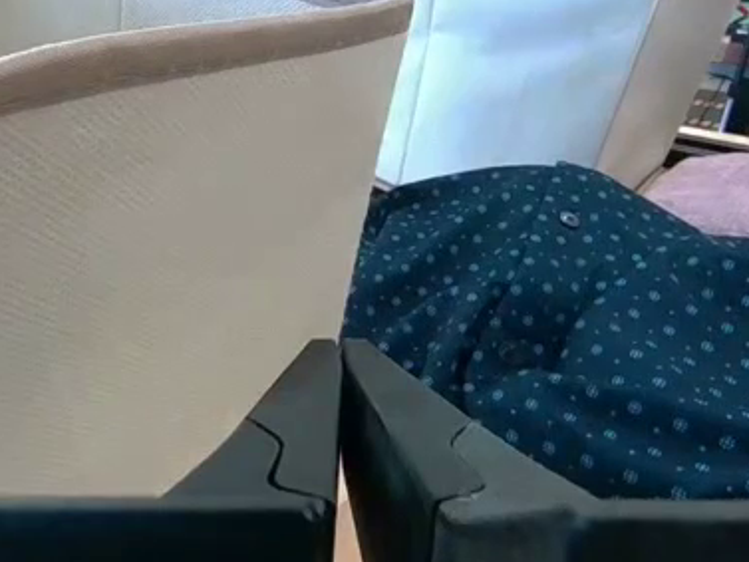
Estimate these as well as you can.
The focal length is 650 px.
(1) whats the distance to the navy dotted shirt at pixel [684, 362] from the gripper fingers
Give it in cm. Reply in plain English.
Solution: Roughly 22.4 cm.
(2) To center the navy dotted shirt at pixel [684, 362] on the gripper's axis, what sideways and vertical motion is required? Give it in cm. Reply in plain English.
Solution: Go 15.7 cm right and 7.6 cm down.
